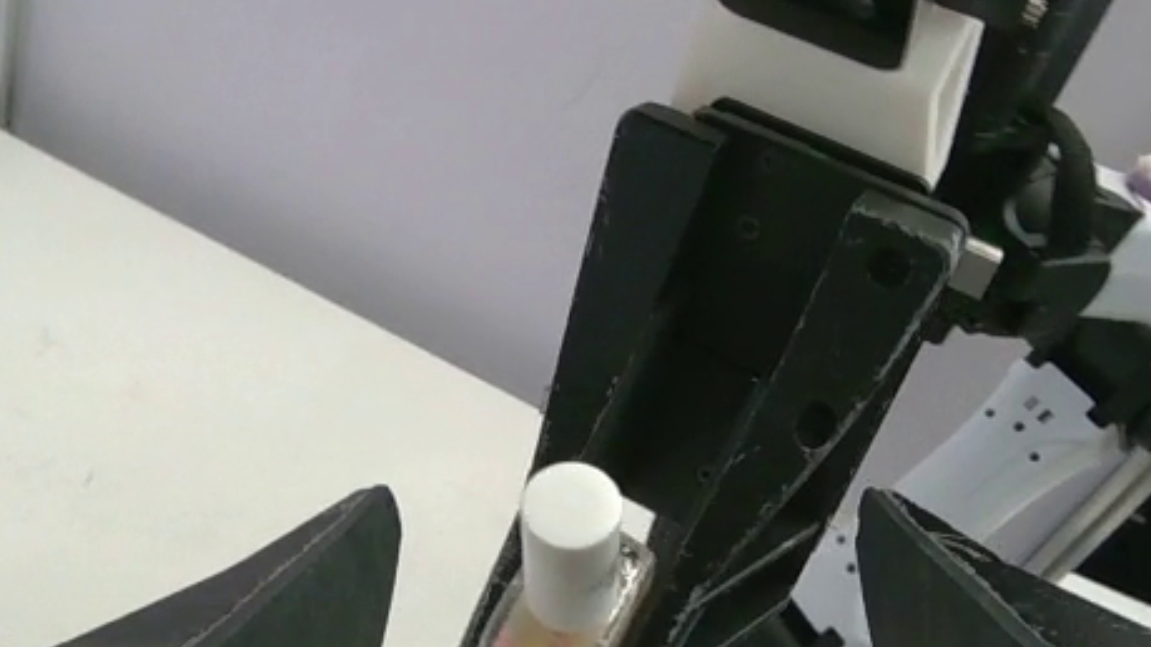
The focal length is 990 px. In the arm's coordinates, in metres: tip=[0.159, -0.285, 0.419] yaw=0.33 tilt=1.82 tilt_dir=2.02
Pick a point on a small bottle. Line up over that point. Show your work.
Small bottle: at (565, 613)
Spot straight below the gripper: (599, 554)
Offset right in the picture: about 0.000 m
Offset up in the picture: about 0.001 m
Picture right, in the arm's axes = (cos(yaw), sin(yaw)) = (cos(0.33), sin(0.33)) = (0.946, 0.324)
Picture up, in the arm's axes = (-sin(yaw), cos(yaw)) = (-0.324, 0.946)
Move = offset right * picture right + offset up * picture up = 0.000 * (0.946, 0.324) + 0.001 * (-0.324, 0.946) = (0.000, 0.001) m
Goal = tip + move = (0.159, -0.285) + (0.000, 0.001) = (0.159, -0.284) m
Distance to move = sqrt(0.000^2 + 0.001^2) = 0.001 m
Lined up to begin with (within 0.02 m)? 0.001 < 0.02, so yes
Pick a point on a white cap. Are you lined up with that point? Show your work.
White cap: at (570, 517)
Spot straight below the gripper: (599, 554)
Offset right in the picture: about -0.008 m
Offset up in the picture: about -0.001 m
Picture right, in the arm's axes = (cos(yaw), sin(yaw)) = (cos(0.33), sin(0.33)) = (0.946, 0.324)
Picture up, in the arm's axes = (-sin(yaw), cos(yaw)) = (-0.324, 0.946)
Move = offset right * picture right + offset up * picture up = -0.008 * (0.946, 0.324) + (-0.001) * (-0.324, 0.946) = (-0.007, -0.004) m
Goal = tip + move = (0.159, -0.285) + (-0.007, -0.004) = (0.152, -0.289) m
Distance to move = sqrt((-0.007)^2 + (-0.004)^2) = 0.008 m
Lined up (within 0.02 m)? 0.008 < 0.02, so yes
